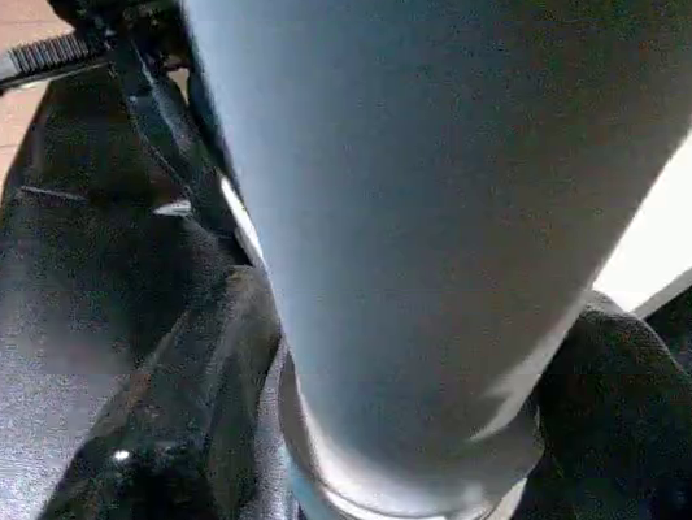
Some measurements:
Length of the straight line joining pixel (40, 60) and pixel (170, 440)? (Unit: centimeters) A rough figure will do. 18 centimeters
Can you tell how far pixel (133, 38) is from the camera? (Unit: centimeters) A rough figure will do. 18 centimeters
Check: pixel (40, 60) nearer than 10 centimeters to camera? No
